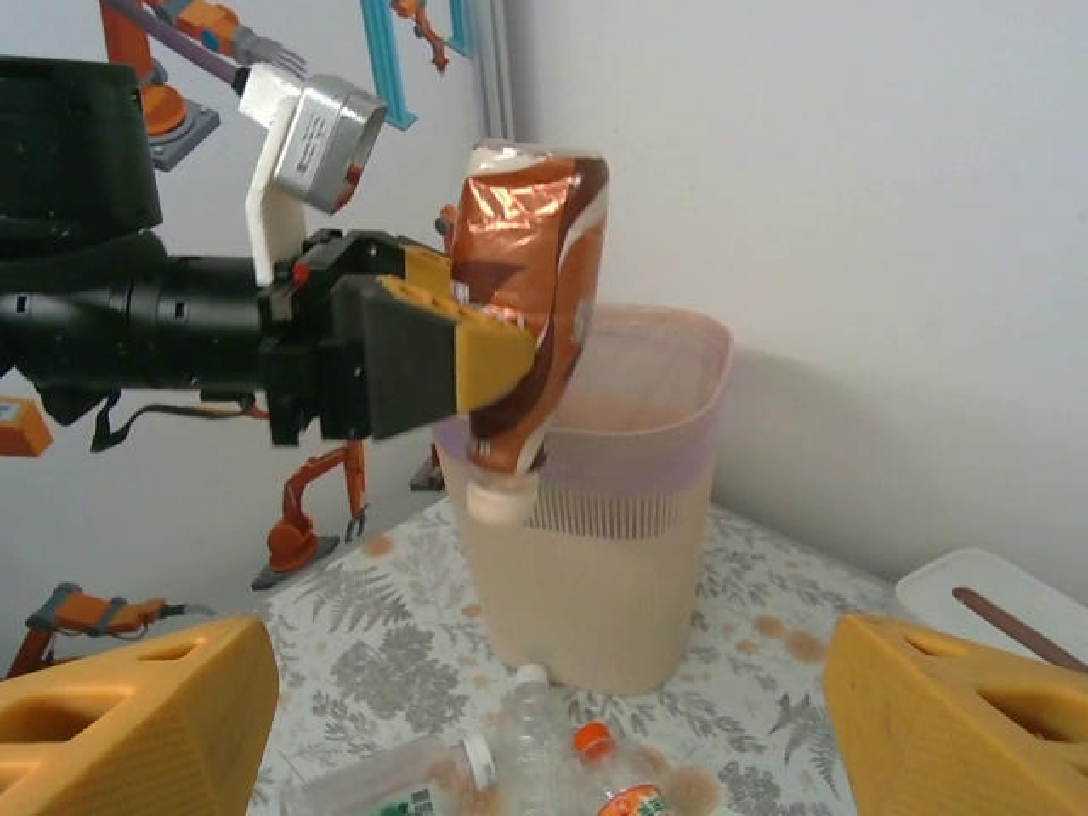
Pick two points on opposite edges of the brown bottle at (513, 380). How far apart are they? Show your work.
Real span ≈ 17.1 cm
Edges: (498, 522), (538, 146)
Span in pixels = √((538 − 498)² + (522 − 146)²) = 378 px
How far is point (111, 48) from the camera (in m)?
0.586
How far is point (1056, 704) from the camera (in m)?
0.070
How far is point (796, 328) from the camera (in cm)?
73.9
